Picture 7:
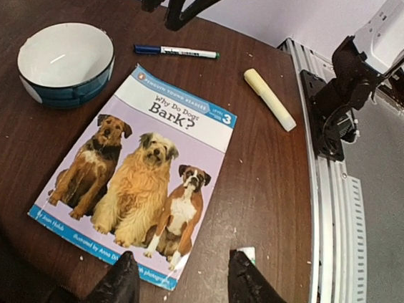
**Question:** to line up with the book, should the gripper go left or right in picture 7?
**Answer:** Left.

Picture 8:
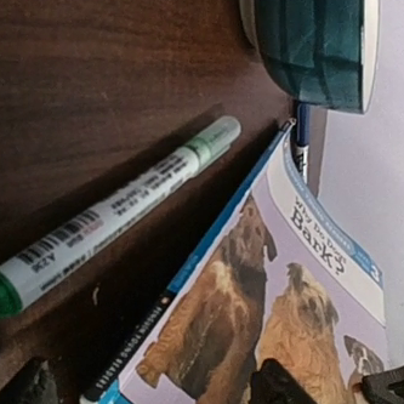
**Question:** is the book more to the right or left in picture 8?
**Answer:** Right.

